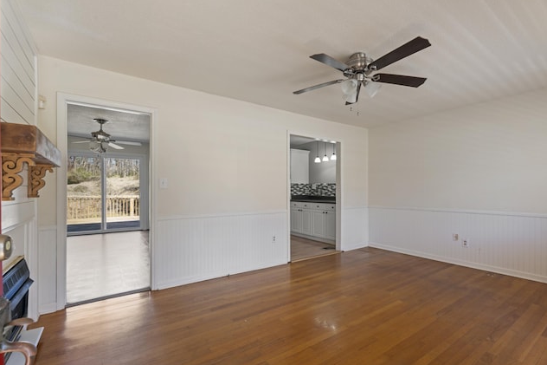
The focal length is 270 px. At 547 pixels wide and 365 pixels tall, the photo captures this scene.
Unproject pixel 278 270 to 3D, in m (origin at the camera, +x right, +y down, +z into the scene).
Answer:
(0.07, 1.27, 3.84)

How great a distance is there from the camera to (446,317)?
2459 millimetres

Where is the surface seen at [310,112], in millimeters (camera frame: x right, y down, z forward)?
(590, -1123, 4289)

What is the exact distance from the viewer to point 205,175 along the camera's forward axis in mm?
3469

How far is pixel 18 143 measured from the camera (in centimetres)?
114

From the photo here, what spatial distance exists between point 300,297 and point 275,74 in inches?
95.9

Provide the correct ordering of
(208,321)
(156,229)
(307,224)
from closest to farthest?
(208,321)
(156,229)
(307,224)

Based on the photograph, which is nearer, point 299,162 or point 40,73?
point 40,73

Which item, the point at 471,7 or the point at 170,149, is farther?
the point at 170,149

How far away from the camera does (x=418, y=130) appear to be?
15.2 ft

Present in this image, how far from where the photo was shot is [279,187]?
4.20m

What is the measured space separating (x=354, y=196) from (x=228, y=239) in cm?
273

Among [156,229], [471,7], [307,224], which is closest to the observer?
[471,7]

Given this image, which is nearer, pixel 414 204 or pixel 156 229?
pixel 156 229

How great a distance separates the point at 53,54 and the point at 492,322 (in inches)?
184

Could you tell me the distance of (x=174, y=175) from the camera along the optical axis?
324 centimetres

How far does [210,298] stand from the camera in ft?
9.47

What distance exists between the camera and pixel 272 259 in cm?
408

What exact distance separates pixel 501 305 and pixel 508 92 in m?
2.63

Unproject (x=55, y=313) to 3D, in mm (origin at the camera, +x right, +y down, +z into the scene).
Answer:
(-2077, 1248, 2529)

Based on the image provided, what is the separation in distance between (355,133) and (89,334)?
491 centimetres

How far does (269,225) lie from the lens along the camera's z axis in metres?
4.08

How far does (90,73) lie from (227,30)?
1666 millimetres
